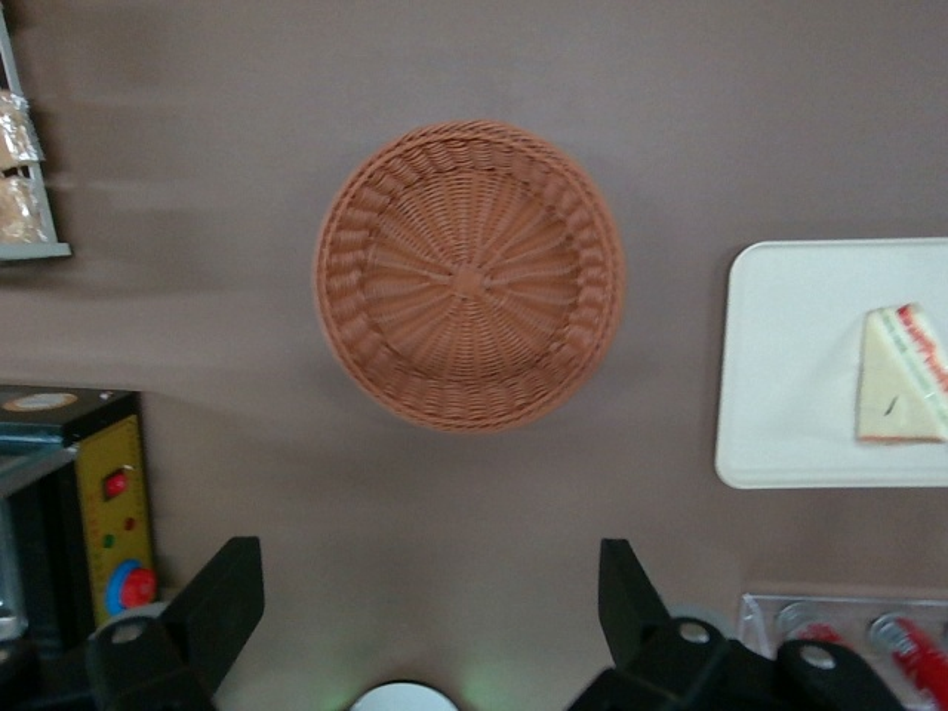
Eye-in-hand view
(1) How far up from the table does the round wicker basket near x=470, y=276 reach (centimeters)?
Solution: 5.8
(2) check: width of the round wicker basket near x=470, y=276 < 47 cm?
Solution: yes
